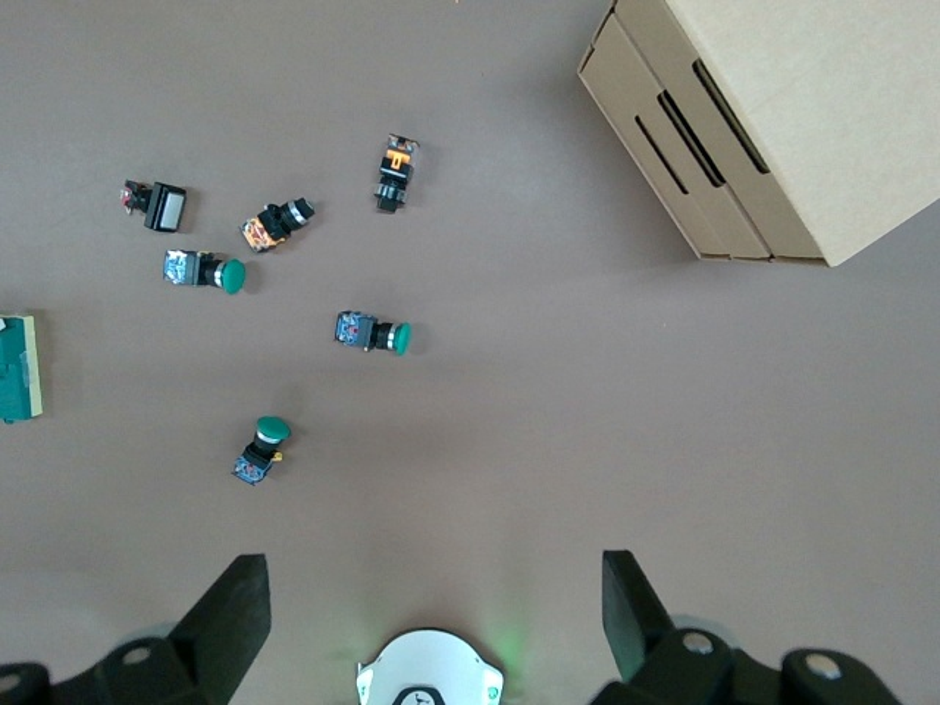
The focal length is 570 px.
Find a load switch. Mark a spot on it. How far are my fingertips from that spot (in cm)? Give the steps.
Where the fingertips would meet: at (436, 561), depth ≈ 16.4 cm
Load switch: at (16, 367), depth ≈ 64.9 cm
Forward = object depth - fingertip depth = 64.9 - 16.4 = 48.5 cm
Right of the fingertips ≈ -51.5 cm
Down from the fingertips ≈ -4.5 cm
Total distance = √(forward² + right² + down²) = √(48.5² + (-51.5)² + (-4.5)²) = 70.9 cm
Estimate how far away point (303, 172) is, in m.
0.626
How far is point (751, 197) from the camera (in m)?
0.430
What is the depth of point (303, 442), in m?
0.688
